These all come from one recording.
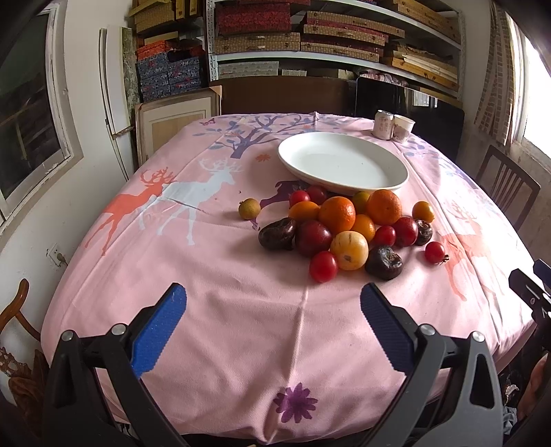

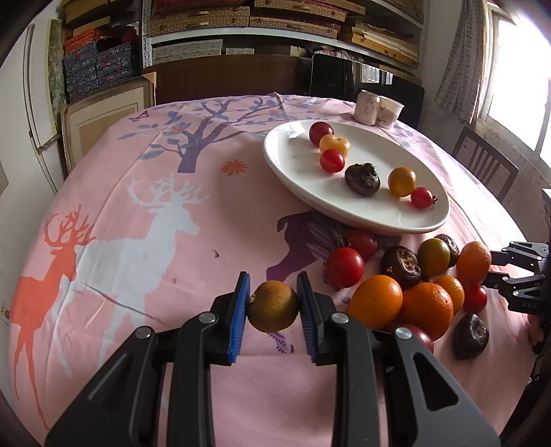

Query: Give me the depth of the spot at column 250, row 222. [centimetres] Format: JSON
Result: {"estimate_cm": 19.7}
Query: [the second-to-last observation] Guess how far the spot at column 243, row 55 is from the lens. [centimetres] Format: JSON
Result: {"estimate_cm": 101.0}
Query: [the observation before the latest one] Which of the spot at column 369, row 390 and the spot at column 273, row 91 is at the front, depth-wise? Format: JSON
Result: {"estimate": "spot at column 369, row 390"}
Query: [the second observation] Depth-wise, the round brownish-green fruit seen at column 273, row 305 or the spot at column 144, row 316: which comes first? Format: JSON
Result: {"estimate": "round brownish-green fruit seen at column 273, row 305"}
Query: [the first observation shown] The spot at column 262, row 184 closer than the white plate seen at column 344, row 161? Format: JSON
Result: {"estimate": true}
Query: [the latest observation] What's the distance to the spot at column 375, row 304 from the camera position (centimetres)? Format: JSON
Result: {"estimate_cm": 11.5}
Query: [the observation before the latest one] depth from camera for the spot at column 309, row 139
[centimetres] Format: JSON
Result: {"estimate_cm": 45.2}
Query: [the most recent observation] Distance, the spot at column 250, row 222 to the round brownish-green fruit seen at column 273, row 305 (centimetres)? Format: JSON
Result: {"estimate_cm": 10.9}
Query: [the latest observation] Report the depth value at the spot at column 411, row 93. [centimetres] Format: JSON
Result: {"estimate_cm": 106.8}
